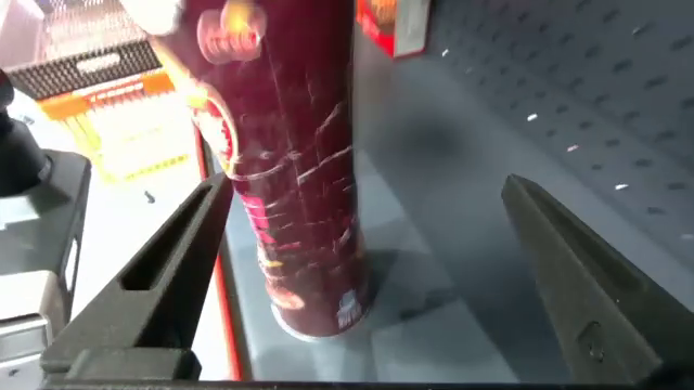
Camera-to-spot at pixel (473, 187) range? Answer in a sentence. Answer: The camera depth at the spot at pixel (473, 187) is 11.7 in.
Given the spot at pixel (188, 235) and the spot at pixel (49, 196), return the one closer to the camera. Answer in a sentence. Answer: Between the spot at pixel (188, 235) and the spot at pixel (49, 196), the one more in the foreground is the spot at pixel (188, 235).
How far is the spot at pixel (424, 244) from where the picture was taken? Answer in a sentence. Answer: Looking through the camera, the spot at pixel (424, 244) is about 10.3 in away.
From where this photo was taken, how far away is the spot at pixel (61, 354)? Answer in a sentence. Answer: In this image, the depth of the spot at pixel (61, 354) is roughly 2.5 in.
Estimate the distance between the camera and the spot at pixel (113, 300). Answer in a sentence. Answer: From the viewpoint of this photo, the spot at pixel (113, 300) is 2.9 in away.
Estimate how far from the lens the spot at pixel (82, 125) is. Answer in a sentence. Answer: The estimated depth of the spot at pixel (82, 125) from the camera is 30.4 in.
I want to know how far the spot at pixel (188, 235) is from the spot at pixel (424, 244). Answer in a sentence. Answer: The distance from the spot at pixel (188, 235) to the spot at pixel (424, 244) is 7.8 in.
